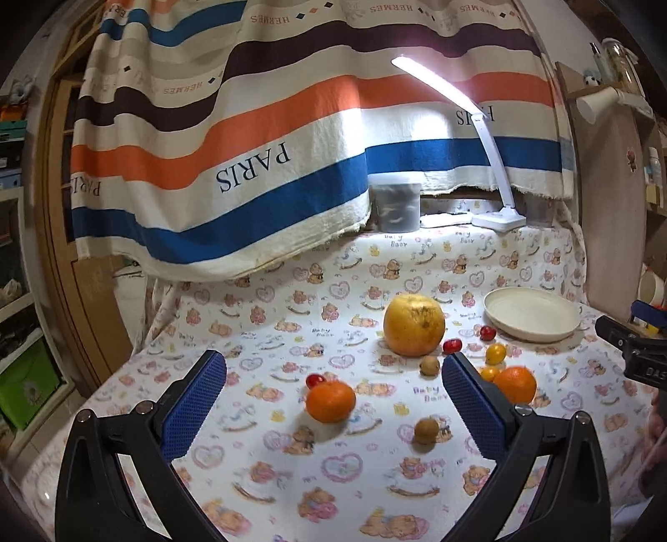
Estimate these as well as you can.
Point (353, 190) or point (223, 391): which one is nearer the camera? point (223, 391)
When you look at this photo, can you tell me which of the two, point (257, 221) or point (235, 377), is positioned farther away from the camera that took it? point (257, 221)
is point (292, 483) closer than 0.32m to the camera yes
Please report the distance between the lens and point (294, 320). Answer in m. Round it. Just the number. 0.45
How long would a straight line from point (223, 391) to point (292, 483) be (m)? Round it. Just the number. 0.17
